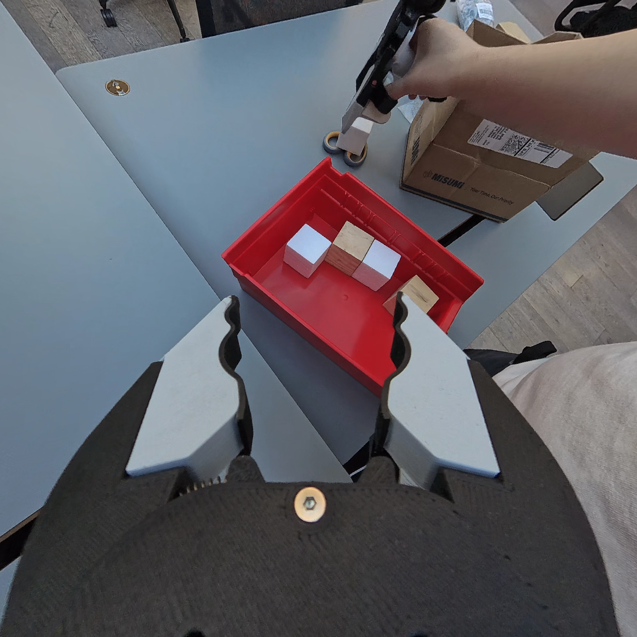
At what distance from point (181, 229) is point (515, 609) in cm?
46.9

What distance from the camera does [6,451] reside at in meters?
0.215

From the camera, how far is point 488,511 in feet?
0.172

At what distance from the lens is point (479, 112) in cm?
34.8

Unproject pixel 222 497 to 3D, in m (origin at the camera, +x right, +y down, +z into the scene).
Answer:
(-0.018, 0.034, 0.051)

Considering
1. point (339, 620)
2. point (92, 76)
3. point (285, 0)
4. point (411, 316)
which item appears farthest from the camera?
point (285, 0)

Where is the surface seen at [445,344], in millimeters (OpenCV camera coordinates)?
(45, 9, 95)

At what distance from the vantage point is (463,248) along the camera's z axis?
0.513 metres

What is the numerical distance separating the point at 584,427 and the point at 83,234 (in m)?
0.481

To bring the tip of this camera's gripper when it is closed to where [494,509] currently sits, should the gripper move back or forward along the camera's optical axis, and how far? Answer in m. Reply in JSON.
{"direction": "back", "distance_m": 0.100}

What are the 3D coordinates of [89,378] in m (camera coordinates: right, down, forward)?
(-0.206, 0.054, 0.240)

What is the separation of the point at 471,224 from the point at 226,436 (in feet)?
2.053

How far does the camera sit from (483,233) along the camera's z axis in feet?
1.749

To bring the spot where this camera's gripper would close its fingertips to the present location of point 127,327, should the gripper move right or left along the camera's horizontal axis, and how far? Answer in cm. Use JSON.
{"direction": "left", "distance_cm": 18.4}

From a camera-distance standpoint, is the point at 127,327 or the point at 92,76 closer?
the point at 127,327

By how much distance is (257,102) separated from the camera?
1.640ft

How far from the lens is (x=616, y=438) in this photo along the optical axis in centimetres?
18.9

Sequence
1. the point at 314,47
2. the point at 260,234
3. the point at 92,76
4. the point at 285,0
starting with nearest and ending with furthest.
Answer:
the point at 260,234, the point at 92,76, the point at 314,47, the point at 285,0

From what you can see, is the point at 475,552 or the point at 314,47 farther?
the point at 314,47

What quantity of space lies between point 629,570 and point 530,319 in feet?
5.414

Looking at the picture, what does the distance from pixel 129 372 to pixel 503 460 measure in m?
0.288

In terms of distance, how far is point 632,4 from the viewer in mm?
2207

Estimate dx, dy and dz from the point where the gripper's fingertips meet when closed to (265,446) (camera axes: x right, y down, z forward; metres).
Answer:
(-0.050, 0.137, 0.104)

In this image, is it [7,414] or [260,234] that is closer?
[7,414]

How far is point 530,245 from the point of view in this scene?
552 mm

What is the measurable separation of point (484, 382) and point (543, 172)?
0.536m

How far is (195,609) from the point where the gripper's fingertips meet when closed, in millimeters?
128
